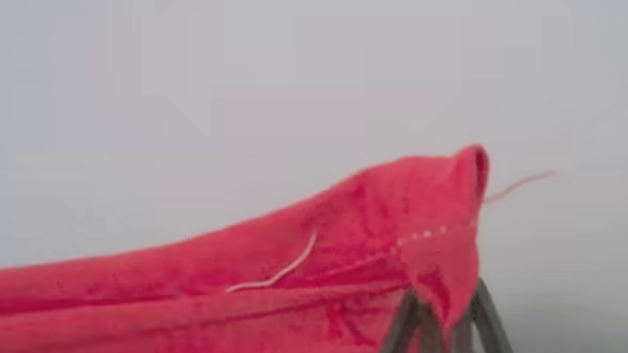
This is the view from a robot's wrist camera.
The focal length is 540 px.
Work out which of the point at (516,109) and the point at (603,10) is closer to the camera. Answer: the point at (603,10)
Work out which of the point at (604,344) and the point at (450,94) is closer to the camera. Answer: the point at (450,94)
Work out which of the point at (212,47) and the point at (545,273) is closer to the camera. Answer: the point at (212,47)
